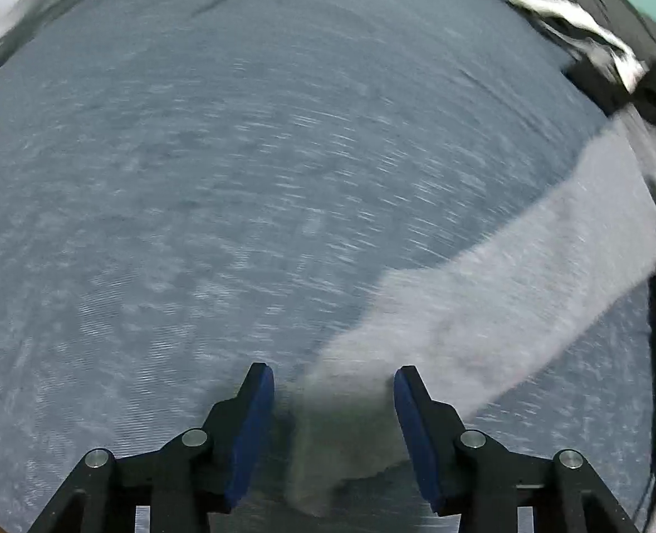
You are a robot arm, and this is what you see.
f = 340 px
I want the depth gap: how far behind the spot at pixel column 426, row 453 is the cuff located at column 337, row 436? The difference in camera distance, the cuff located at column 337, row 436 minus the spot at pixel column 426, row 453, is 7.0 centimetres.
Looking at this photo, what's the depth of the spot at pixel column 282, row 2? The camera sees the spot at pixel column 282, row 2 at a depth of 32.9 centimetres.
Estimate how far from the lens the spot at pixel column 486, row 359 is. The camera is separated from the spot at pixel column 486, row 359 by 17.7 centimetres.
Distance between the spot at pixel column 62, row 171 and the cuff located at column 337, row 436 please The spot at pixel column 62, row 171 and the cuff located at column 337, row 436 are 26.2 centimetres apart.
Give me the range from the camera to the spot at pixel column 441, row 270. In this image, the depth of the spot at pixel column 441, row 270 is roughly 19.7 centimetres.
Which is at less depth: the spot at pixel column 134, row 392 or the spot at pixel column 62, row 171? From the camera's viewpoint, the closer of the spot at pixel column 134, row 392 and the spot at pixel column 62, row 171 is the spot at pixel column 134, row 392.
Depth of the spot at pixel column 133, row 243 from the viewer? In this image, the depth of the spot at pixel column 133, row 243 is roughly 18.2 centimetres.
